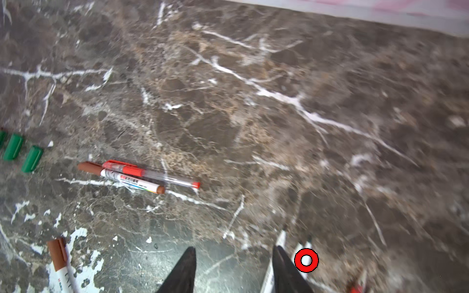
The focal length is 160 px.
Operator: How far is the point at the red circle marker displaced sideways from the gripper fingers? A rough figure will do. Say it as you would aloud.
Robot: Eight centimetres right
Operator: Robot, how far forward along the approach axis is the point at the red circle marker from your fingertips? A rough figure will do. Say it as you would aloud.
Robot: Five centimetres
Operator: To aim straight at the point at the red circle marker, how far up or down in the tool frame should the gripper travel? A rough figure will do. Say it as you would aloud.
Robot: Ten centimetres down
